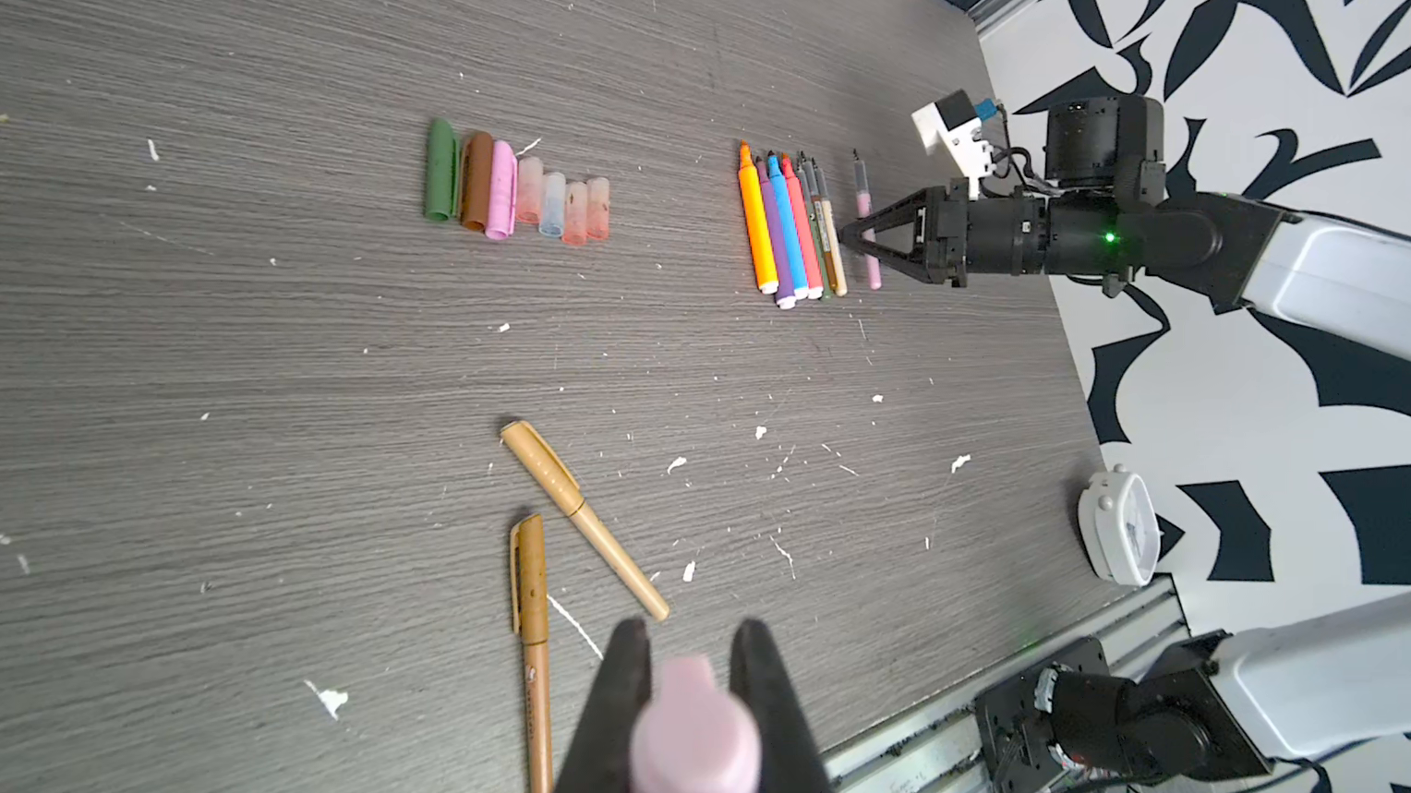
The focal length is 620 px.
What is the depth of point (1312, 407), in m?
0.627
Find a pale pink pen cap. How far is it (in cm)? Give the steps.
Position in the image: (693, 737)
Edges: (629, 770), (762, 770)
Apparent size = 762 - 629 = 133 px
Real size ≈ 1.4 cm
Depth = focal length × real size / apparent size = 620 × 1.4 / 133 = 6.5 cm
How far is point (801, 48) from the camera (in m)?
0.618
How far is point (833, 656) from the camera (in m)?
0.425
